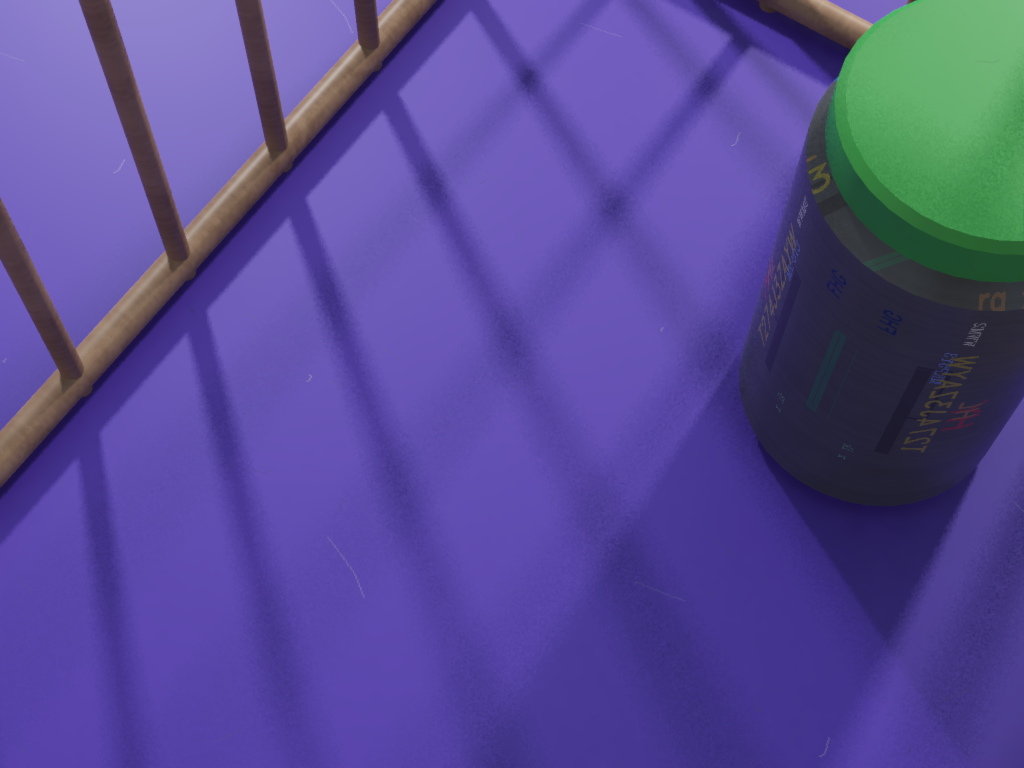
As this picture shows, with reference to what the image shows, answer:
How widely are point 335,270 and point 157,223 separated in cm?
5.5

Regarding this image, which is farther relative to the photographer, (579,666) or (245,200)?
(245,200)

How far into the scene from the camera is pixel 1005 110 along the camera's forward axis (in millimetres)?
340

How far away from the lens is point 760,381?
0.429m

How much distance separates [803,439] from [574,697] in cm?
9.0

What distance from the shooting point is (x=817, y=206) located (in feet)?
1.159

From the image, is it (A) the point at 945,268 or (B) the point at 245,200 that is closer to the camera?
(A) the point at 945,268

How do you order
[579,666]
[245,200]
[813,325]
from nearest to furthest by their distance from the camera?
[813,325], [579,666], [245,200]

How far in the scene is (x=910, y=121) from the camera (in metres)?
0.339

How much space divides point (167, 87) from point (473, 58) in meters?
0.096

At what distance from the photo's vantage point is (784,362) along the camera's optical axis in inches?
16.01

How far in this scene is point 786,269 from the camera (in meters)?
0.385

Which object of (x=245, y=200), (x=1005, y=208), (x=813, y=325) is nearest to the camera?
(x=1005, y=208)

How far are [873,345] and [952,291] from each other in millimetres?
30

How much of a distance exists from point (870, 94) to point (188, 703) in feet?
0.747

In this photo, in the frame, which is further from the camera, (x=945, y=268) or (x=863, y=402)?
(x=863, y=402)

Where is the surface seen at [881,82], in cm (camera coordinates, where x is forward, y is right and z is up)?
(34.3, 7.8, 6.4)

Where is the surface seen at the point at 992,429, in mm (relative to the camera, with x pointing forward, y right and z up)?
(410, 121, -12)

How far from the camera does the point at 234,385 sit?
0.460m

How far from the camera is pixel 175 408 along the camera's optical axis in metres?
0.456

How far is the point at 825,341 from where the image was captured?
0.381m

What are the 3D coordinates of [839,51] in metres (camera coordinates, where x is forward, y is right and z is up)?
(0.515, 0.104, 0.105)

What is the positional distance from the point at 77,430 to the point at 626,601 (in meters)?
0.160
